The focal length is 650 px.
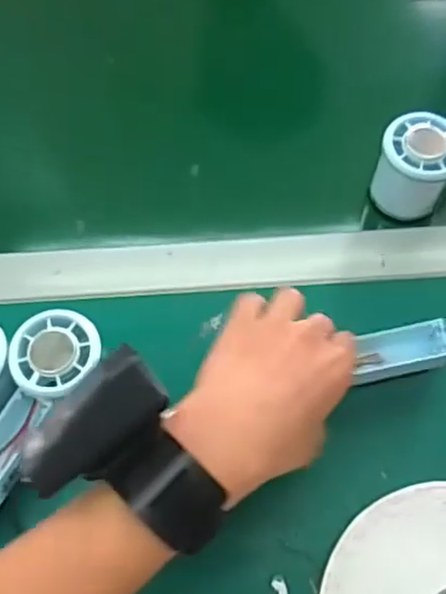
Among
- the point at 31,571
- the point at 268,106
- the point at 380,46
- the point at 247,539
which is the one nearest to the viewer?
the point at 31,571

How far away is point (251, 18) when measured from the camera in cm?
107.0

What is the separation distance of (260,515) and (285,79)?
33.75 inches

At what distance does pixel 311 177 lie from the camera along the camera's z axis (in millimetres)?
1165

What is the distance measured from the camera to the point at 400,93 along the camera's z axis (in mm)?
1022

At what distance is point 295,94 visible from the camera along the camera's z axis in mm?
1109

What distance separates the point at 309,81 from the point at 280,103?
62 mm

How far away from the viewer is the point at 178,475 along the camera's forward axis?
278 mm

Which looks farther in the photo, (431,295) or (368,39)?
(368,39)

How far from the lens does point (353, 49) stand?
1.035 metres

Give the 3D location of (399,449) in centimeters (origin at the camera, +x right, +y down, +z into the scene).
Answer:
(11.9, 10.3, 42.8)

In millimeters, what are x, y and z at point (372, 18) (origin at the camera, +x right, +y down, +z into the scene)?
(229, -424, 1001)

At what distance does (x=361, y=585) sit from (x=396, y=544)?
32 millimetres

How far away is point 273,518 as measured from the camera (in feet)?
1.360

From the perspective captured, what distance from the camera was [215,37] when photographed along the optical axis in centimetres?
109.9

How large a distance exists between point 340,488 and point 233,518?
0.072 meters

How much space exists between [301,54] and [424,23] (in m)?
0.201

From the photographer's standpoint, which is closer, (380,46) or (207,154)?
(380,46)

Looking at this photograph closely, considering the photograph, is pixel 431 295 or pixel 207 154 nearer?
pixel 431 295

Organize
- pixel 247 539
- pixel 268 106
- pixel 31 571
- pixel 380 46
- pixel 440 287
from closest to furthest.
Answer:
pixel 31 571 → pixel 247 539 → pixel 440 287 → pixel 380 46 → pixel 268 106

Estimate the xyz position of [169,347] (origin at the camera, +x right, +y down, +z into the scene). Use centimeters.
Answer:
(-4.1, 4.1, 51.0)

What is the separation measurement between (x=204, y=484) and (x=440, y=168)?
286mm

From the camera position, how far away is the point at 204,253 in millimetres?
498
